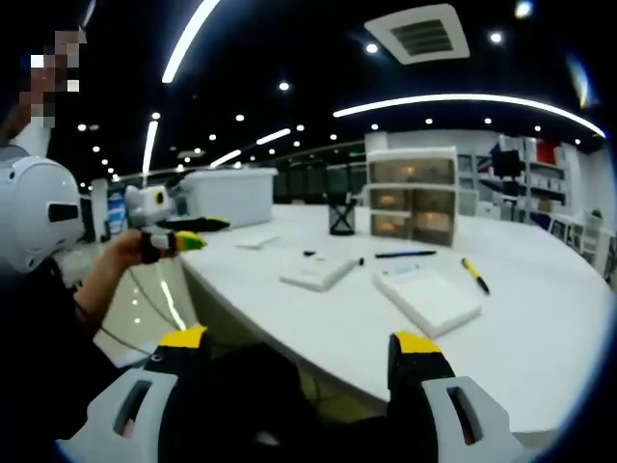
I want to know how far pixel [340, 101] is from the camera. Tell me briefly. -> Roughly 136.6 inches from the viewpoint.
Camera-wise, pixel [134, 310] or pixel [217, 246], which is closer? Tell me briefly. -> Pixel [217, 246] is in front.
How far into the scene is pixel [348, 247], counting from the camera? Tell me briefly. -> It's roughly 18.3 inches from the lens.
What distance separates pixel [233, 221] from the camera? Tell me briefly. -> The camera is 32.1 inches from pixel [233, 221].
